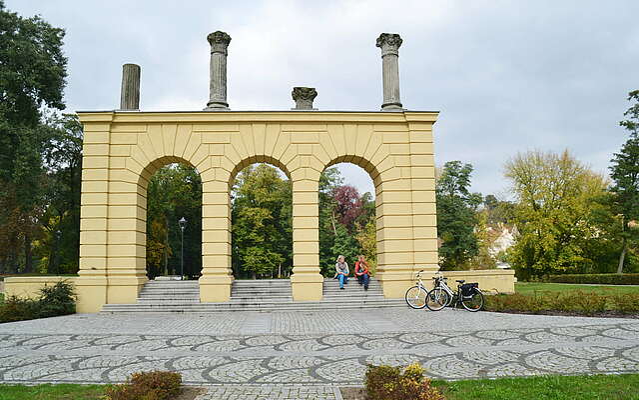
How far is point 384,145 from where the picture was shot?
64.6 feet

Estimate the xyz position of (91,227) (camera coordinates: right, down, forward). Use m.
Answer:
(-8.36, 1.01, 18.48)

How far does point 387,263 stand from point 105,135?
11682mm

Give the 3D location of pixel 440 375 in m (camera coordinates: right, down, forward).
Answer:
(1.71, 2.47, 7.12)

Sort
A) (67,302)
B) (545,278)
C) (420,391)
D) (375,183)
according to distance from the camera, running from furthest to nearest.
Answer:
(545,278)
(375,183)
(67,302)
(420,391)

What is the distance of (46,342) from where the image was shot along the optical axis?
1070 cm

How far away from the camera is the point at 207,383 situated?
688 centimetres

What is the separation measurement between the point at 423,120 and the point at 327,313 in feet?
27.8

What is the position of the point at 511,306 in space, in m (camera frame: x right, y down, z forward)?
(5.86, 3.24, 15.37)

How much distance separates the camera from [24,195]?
29969 millimetres

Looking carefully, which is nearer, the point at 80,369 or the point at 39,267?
the point at 80,369

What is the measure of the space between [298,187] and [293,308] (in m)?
4.65

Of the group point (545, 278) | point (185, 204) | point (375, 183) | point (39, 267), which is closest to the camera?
point (375, 183)

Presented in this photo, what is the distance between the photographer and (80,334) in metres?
11.8

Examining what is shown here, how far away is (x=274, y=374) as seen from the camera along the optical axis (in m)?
7.36

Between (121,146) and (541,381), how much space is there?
1690 centimetres

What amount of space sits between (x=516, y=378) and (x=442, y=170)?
38.8 m

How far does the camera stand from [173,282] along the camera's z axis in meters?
19.3

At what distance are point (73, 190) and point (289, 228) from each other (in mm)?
19007

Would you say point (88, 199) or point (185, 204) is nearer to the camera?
point (88, 199)

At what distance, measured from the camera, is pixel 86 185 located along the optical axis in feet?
61.1

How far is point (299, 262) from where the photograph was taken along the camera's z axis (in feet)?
61.7

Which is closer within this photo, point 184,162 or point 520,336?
point 520,336
